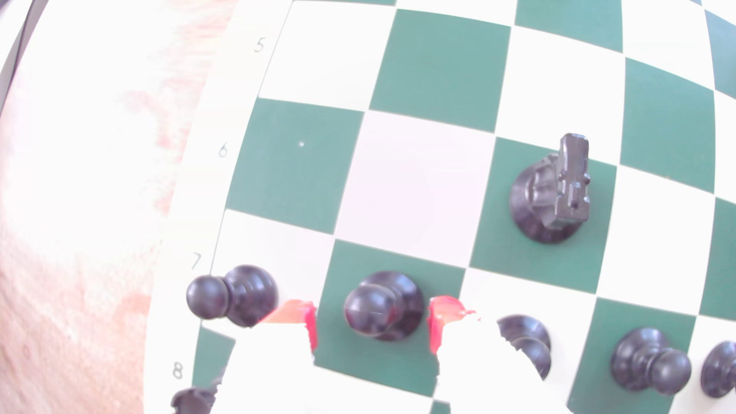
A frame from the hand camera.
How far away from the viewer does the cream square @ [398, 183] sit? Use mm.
129 millimetres
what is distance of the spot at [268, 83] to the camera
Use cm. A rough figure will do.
14 centimetres
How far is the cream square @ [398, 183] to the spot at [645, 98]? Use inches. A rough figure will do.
3 inches
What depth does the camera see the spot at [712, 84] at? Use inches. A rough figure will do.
5 inches
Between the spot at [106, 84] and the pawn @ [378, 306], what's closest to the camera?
The pawn @ [378, 306]
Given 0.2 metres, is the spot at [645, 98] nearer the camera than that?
Yes
